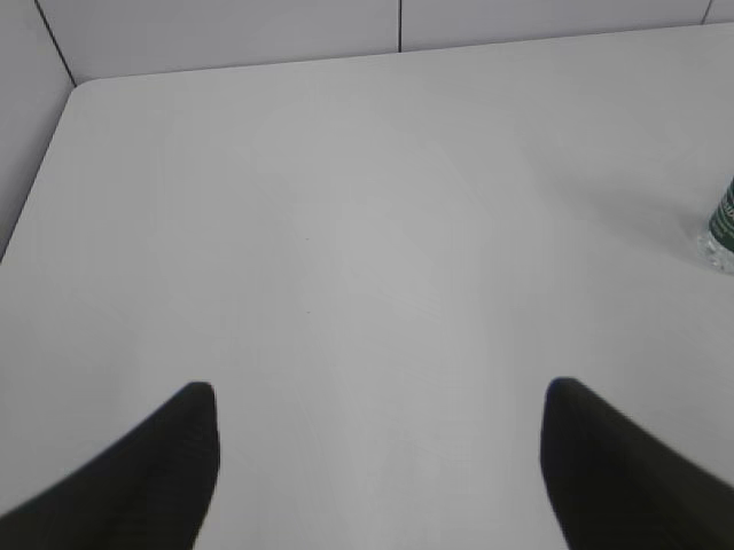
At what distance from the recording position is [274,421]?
1.236 ft

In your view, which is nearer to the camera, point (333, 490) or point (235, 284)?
point (333, 490)

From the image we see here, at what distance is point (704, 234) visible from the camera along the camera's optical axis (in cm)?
46.4

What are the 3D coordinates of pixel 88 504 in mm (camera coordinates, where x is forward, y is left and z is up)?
(76, 37, -33)

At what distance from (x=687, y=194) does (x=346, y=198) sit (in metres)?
0.299

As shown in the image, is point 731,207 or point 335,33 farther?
point 335,33

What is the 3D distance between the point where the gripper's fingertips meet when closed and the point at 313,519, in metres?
0.247

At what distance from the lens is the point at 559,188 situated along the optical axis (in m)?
0.511

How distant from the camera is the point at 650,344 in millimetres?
399

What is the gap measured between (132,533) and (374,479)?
0.935 feet

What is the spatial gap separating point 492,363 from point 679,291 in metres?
0.158

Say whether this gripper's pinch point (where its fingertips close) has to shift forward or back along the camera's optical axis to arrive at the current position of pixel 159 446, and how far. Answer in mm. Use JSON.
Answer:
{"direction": "back", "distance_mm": 28}

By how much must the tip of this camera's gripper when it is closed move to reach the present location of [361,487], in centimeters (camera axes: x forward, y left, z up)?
(22.4, 0.6, -10.5)

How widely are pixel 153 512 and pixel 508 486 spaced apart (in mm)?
294

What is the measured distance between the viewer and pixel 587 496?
0.323 ft

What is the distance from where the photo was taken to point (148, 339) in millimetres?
426

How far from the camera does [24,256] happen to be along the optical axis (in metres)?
0.494

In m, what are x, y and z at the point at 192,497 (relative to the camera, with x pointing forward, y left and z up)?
(0.105, 0.032, -0.045)

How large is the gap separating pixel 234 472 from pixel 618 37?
0.642 metres

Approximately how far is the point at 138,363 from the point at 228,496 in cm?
12.6

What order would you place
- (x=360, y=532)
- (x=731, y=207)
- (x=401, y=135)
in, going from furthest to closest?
(x=401, y=135), (x=731, y=207), (x=360, y=532)

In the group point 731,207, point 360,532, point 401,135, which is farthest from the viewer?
point 401,135

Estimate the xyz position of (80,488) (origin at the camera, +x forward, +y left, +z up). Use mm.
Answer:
(80, 40, -33)

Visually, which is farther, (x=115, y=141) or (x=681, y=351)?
(x=115, y=141)

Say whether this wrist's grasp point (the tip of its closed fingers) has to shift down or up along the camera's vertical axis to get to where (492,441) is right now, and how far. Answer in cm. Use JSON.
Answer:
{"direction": "down", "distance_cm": 8.2}

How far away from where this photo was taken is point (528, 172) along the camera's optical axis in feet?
1.733

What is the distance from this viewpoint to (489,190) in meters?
0.515
